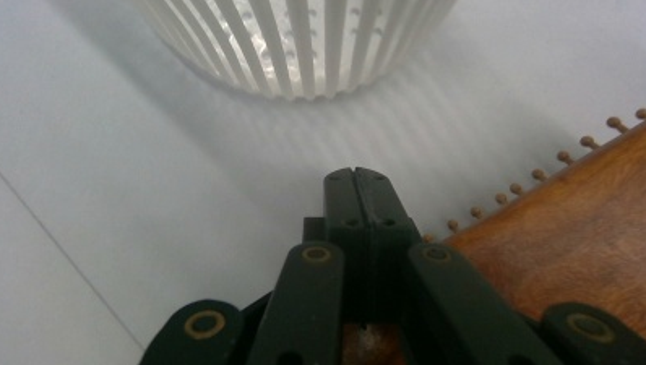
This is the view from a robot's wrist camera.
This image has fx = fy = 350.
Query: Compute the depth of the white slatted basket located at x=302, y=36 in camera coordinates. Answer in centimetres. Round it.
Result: 8 cm.
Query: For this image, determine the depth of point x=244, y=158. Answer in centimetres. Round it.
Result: 13 cm.
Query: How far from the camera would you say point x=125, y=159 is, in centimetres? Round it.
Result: 13 cm.
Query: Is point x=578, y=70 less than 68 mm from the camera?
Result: No.
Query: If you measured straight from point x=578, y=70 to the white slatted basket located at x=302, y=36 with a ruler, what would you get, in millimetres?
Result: 109 mm.
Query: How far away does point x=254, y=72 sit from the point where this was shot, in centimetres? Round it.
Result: 10 cm.
